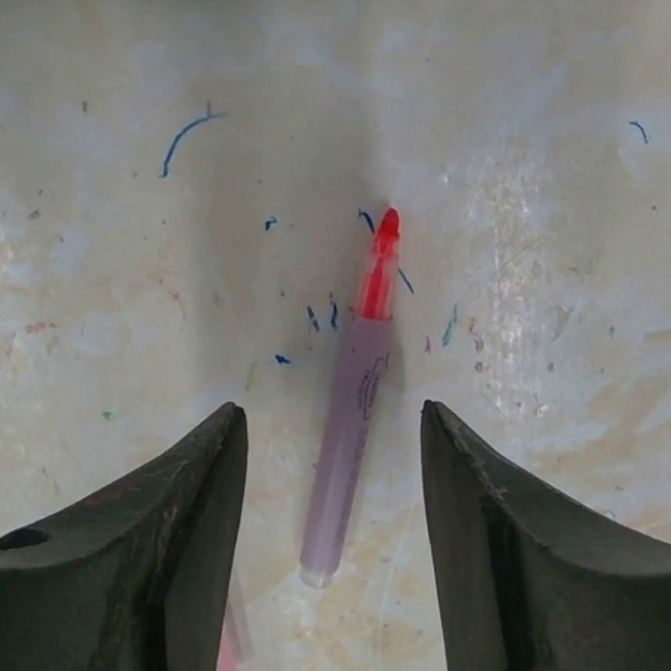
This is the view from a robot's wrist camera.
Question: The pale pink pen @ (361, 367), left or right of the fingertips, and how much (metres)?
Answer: Right 0.007 m.

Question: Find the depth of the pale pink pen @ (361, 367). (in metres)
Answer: 0.156 m.

